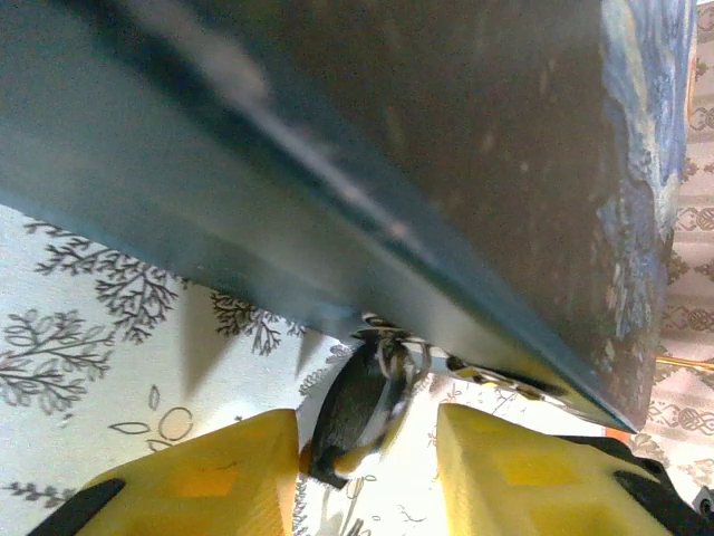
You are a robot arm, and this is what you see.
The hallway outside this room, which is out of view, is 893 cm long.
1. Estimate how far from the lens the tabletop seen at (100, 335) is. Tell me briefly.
Around 80 mm.
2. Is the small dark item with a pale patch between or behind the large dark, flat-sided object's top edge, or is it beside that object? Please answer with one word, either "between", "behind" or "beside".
beside
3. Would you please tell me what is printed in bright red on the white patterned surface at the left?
The printed plants are dark, not red.
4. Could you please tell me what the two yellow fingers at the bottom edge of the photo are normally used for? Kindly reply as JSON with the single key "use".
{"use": "gripping and holding objects"}
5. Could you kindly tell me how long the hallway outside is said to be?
893 cm
